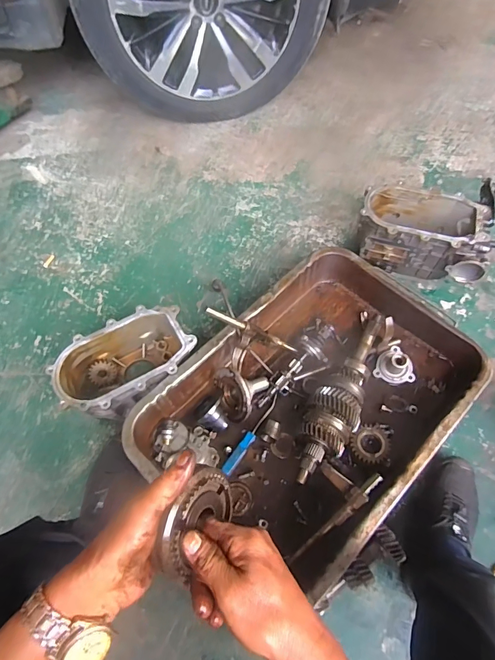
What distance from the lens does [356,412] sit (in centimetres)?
75.2

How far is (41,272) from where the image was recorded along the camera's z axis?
3.292ft

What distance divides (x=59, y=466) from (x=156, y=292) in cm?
43.8

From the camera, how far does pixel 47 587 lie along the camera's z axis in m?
0.288

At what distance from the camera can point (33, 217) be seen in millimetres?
1084

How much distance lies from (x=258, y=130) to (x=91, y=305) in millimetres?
765

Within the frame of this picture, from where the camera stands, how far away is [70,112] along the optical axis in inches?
51.76

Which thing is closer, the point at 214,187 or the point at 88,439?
the point at 88,439

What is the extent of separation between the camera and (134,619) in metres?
0.662

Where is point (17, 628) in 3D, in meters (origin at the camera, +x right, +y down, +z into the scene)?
(-0.161, 0.208, 0.274)

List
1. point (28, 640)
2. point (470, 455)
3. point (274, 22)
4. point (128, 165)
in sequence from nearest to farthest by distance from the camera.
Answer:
point (28, 640) → point (470, 455) → point (274, 22) → point (128, 165)

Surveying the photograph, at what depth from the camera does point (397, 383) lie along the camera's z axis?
0.842 m

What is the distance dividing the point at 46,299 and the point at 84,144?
0.595 metres

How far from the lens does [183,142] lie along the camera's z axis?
120.4 centimetres

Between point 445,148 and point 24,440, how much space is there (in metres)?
1.362

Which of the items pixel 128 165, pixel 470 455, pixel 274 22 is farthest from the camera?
pixel 128 165

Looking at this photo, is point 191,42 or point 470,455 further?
point 191,42

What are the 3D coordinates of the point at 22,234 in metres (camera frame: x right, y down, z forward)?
(-0.610, -0.259, 1.063)

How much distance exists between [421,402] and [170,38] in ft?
3.706

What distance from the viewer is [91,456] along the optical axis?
0.798 m

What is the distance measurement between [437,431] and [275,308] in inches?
16.46

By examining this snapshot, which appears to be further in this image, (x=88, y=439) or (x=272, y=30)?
(x=272, y=30)

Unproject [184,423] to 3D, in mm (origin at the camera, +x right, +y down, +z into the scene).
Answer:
(-132, 195, 821)
